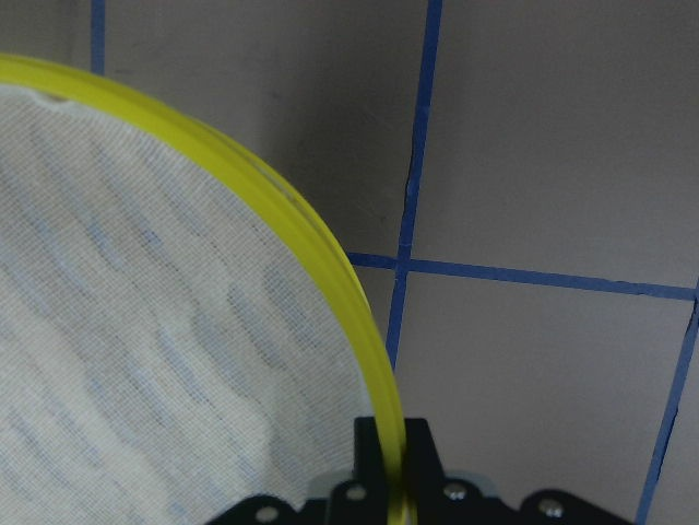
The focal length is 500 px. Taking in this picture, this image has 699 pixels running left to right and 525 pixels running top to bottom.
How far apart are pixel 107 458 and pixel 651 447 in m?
0.423

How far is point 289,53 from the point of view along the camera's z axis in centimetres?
36.0

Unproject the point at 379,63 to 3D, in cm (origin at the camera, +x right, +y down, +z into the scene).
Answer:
(1.7, -14.0, 36.1)

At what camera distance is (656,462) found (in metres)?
0.427

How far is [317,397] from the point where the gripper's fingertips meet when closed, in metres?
0.030

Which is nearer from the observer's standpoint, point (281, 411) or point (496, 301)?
point (281, 411)

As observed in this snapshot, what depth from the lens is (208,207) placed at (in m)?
0.161

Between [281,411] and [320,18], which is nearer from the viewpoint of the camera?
[281,411]

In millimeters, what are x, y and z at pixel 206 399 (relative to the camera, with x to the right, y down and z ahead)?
(-55, 52, 187)

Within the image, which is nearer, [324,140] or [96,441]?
[96,441]

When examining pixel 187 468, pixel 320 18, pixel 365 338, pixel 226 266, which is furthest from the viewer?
pixel 320 18

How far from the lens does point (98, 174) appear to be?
0.528ft

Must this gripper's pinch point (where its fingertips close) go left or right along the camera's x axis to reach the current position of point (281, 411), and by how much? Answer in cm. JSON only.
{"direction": "left", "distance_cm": 3.7}

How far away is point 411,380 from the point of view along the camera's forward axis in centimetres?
41.4

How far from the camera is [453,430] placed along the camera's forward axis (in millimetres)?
424

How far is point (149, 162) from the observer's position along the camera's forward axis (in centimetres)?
15.7

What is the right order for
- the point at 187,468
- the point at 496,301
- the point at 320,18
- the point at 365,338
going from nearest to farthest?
the point at 365,338, the point at 187,468, the point at 320,18, the point at 496,301

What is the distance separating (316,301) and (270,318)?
1.9 centimetres

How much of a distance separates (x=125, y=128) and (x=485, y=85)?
11.03 inches

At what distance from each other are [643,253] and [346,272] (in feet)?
1.107

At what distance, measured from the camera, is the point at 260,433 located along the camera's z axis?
18.4 cm

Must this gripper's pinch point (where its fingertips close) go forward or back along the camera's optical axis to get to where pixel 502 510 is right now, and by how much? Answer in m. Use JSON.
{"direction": "back", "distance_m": 0.050}

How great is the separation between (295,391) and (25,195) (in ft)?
0.363

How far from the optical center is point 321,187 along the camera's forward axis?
0.381 m

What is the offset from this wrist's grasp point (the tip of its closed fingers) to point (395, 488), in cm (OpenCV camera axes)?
(0.0, 0.3, -2.1)

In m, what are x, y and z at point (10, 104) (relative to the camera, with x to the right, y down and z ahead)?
(-0.103, -0.046, 0.149)

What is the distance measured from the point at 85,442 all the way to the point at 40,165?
107 millimetres
